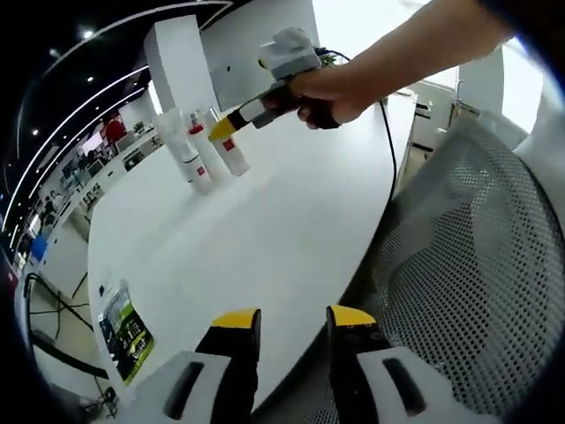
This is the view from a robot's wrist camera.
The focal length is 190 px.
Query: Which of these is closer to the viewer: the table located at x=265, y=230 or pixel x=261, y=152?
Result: The table located at x=265, y=230 sits closer.
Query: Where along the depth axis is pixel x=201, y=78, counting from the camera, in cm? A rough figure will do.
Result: 187 cm.
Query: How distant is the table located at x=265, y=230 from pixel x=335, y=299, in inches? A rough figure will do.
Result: About 5 in apart.
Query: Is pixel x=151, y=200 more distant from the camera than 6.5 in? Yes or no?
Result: yes
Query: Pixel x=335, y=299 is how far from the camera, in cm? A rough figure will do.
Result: Its depth is about 17 cm.
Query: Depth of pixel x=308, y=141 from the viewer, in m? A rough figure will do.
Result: It's about 0.42 m away.
